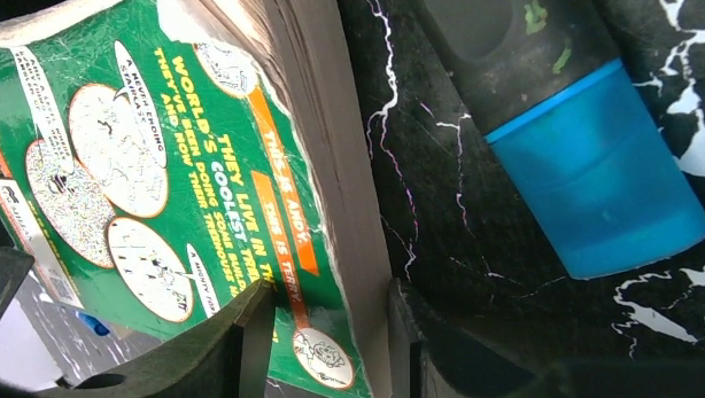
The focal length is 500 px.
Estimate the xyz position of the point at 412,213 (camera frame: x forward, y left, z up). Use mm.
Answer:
(135, -16, -4)

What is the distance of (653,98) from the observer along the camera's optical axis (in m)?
0.09

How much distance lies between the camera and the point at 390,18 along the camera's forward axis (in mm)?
115

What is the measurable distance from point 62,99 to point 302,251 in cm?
9.4

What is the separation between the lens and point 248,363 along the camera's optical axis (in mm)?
105

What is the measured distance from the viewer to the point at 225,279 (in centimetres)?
15.4

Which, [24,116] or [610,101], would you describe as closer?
[610,101]

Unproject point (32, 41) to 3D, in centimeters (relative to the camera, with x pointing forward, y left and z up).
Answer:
(15.2, 9.6, 4.7)

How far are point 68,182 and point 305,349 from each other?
10.6cm

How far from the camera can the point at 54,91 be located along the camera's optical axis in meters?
0.16

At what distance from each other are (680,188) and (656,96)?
17 millimetres

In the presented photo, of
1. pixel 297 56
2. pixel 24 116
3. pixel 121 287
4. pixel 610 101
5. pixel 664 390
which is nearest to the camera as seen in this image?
pixel 664 390

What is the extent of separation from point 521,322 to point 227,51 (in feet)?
0.32

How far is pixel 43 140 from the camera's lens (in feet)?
0.57

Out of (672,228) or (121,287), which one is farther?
(121,287)

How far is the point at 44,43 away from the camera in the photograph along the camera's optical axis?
149 millimetres

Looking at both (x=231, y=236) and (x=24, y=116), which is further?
(x=24, y=116)

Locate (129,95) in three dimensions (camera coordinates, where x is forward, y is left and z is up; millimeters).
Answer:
(139, 61, 28)

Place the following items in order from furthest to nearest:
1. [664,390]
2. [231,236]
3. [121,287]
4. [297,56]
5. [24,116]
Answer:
[121,287] → [24,116] → [231,236] → [297,56] → [664,390]

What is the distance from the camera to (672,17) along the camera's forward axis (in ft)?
0.26

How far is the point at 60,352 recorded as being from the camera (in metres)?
0.66

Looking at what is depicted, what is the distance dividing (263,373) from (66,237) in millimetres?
124

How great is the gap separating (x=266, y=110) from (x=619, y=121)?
0.232 feet
